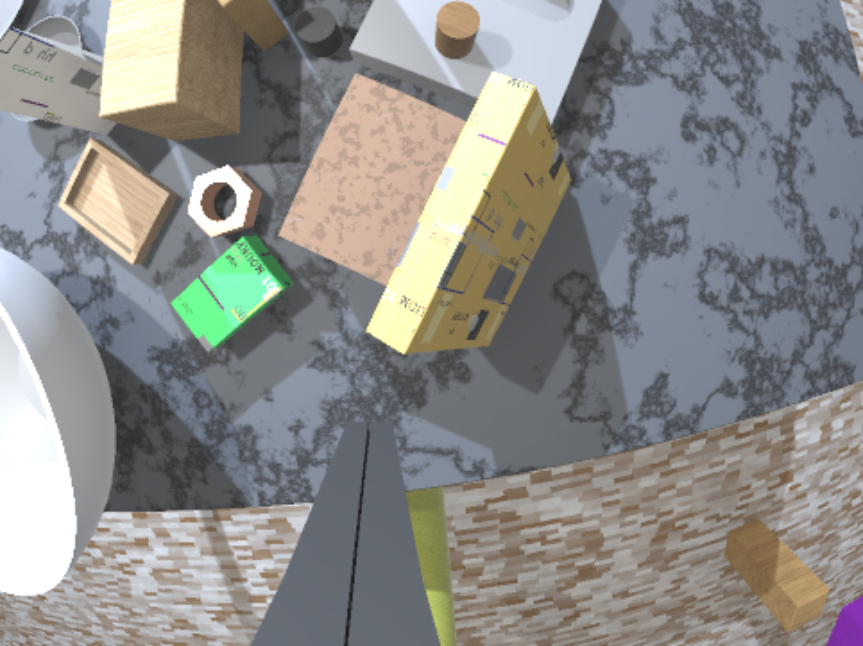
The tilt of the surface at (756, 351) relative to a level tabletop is 0 degrees.
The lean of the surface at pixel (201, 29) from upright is 0 degrees.
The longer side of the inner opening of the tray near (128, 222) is 71 millimeters.
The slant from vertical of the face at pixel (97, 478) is 9 degrees.
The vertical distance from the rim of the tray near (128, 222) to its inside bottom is 9 millimeters.
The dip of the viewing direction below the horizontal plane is 79 degrees.
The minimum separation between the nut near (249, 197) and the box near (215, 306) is 7 millimeters.
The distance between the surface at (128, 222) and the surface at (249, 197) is 99 millimeters.
